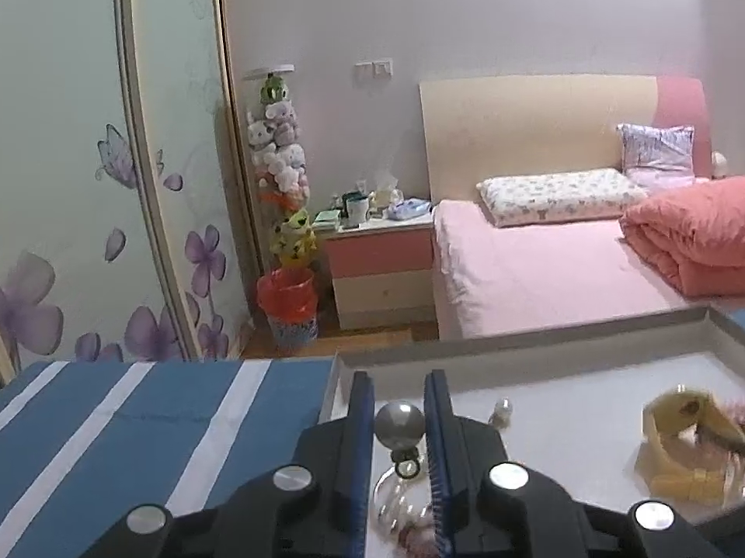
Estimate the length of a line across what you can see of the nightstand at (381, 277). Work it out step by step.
Actual size ~ 44.9 cm
Edge pixels: (375, 220), (387, 325)
Apparent size = sqrt((387 - 375)**2 + (325 - 220)**2) = 106 px
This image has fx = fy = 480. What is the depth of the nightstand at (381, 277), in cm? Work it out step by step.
Distance from the camera = focal length * actual size / apparent size = 480 * 44.9 / 106 = 203.3 cm
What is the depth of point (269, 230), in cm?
213.3
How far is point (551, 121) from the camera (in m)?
2.002
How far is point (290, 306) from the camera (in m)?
1.881
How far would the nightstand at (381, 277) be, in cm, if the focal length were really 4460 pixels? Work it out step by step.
Distance from the camera = focal length * actual size / apparent size = 4460 * 44.9 / 106 = 1889.2 cm
